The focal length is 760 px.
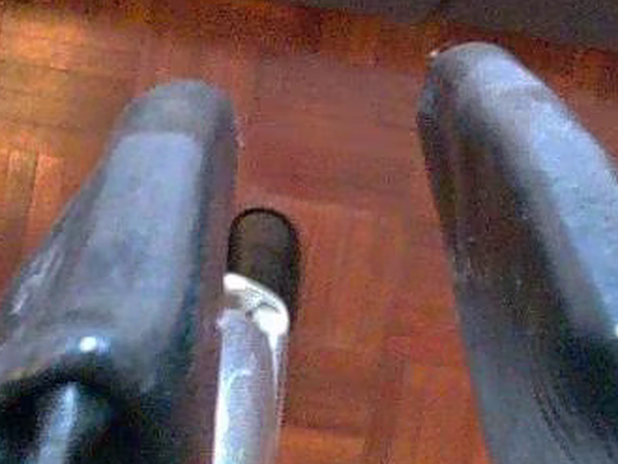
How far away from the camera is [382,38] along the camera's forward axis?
2.205ft

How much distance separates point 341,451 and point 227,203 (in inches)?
26.91

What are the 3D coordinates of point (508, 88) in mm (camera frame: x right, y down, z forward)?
(21, -15, 77)

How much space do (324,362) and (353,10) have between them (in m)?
0.33

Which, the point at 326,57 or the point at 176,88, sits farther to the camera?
the point at 326,57

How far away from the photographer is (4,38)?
67.2 centimetres

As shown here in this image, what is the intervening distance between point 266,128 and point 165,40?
12.2cm

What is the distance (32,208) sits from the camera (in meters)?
0.69

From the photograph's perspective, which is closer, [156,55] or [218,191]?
[218,191]

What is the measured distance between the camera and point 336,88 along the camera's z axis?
2.237 ft

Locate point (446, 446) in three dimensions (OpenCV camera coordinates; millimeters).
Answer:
(130, 204, 727)

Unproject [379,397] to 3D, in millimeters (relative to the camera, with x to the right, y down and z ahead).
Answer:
(65, 157, 720)

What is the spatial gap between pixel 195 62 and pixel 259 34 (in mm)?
64

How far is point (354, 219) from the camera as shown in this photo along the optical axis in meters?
0.70

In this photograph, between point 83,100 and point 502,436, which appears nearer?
point 502,436

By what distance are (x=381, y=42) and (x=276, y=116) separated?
11.8 centimetres

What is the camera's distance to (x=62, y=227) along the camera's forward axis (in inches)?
2.64

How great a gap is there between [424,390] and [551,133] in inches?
26.58

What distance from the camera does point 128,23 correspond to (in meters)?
0.67

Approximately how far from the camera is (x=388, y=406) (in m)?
0.72

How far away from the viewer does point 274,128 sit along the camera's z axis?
686mm
